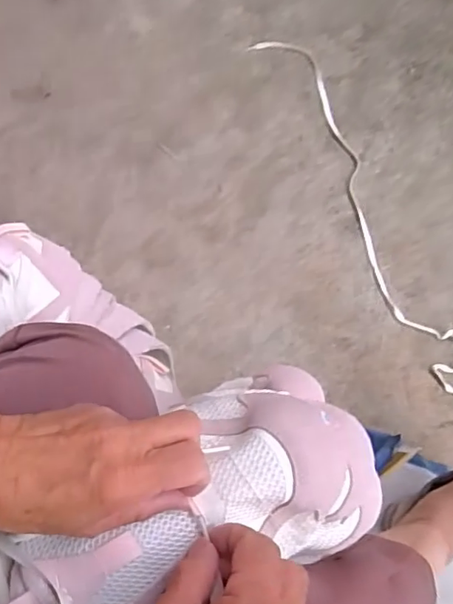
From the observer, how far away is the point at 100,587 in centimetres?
26.8

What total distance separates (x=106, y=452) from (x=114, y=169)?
70.9 cm

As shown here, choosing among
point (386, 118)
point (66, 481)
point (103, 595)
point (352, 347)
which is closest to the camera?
point (66, 481)

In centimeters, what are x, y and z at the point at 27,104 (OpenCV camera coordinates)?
(-32.3, -30.3, 92.4)

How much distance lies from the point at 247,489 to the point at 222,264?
56.9 cm

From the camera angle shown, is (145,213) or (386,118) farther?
(386,118)

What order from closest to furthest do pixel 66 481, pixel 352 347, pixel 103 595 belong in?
pixel 66 481, pixel 103 595, pixel 352 347

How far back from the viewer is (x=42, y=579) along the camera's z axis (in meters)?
0.268

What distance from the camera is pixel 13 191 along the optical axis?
0.834 meters

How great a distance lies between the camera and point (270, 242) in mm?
863

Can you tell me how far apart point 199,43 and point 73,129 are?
0.254 meters

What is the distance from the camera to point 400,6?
1.049 metres

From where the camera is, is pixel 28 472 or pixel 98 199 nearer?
pixel 28 472

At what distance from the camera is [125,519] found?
0.871 feet

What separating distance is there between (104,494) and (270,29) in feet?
3.003

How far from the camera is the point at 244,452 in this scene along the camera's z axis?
0.984ft

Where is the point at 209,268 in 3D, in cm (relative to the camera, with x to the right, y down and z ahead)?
(-3.1, -4.1, 83.6)

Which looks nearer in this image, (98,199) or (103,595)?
(103,595)

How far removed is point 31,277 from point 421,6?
831 mm

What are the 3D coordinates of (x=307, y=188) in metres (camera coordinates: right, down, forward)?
(0.111, -0.157, 0.911)

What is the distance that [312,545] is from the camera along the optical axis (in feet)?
1.250

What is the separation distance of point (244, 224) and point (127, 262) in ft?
0.599

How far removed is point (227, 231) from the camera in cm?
86.4
